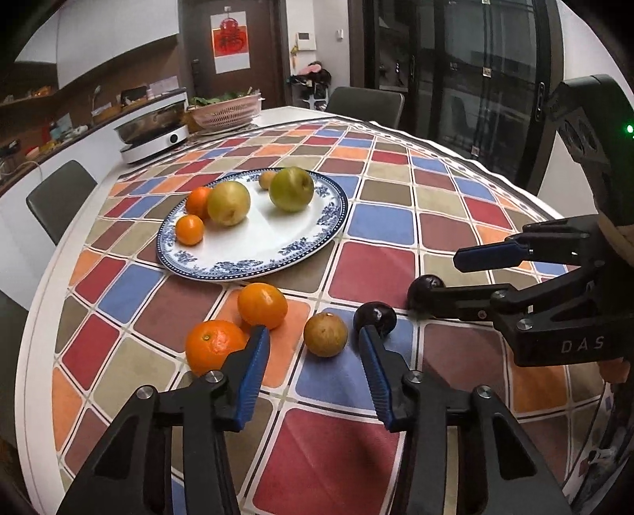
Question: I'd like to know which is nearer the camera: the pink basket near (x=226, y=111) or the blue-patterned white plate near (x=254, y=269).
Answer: The blue-patterned white plate.

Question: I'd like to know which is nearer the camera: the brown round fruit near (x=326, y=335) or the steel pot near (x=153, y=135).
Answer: The brown round fruit.

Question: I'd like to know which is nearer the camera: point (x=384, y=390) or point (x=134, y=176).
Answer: Point (x=384, y=390).

